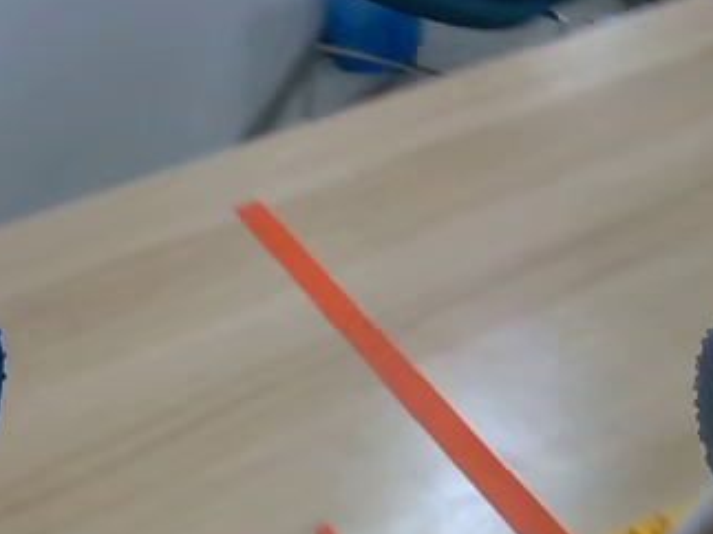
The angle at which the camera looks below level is 42 deg.
